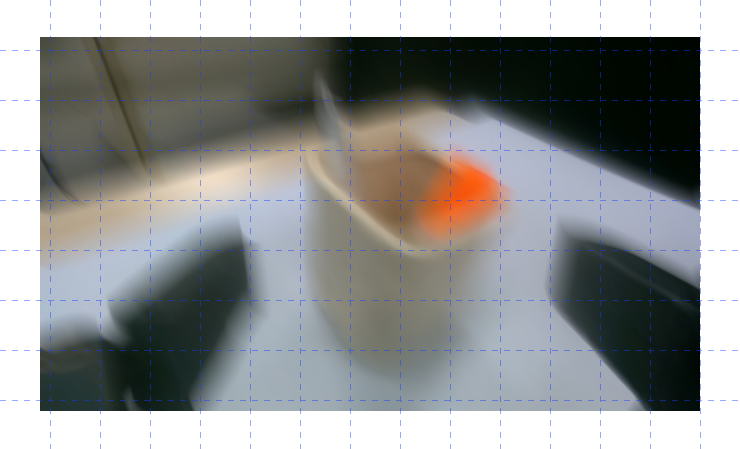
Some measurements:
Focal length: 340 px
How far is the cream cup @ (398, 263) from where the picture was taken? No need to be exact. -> 6 inches
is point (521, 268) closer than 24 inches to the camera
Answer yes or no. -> Yes
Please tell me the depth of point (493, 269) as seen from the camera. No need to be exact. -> 11 inches
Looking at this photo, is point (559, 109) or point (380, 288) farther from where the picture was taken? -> Point (559, 109)
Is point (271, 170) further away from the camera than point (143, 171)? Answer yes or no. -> No
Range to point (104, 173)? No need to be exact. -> 54 inches
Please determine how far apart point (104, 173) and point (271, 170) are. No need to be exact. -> 55 inches
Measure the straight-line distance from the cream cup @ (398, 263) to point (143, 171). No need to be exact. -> 61 inches
